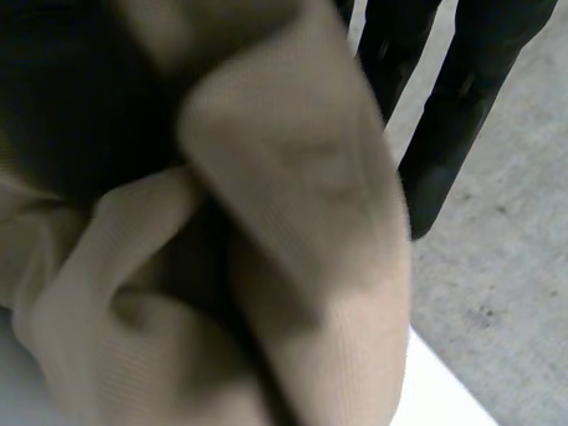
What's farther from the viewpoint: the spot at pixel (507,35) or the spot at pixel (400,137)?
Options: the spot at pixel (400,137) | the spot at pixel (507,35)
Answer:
the spot at pixel (400,137)
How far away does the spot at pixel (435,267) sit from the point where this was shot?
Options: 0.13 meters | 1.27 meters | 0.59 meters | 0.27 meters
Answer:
0.59 meters
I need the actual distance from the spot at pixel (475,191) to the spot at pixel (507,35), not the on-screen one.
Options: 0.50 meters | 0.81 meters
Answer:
0.50 meters
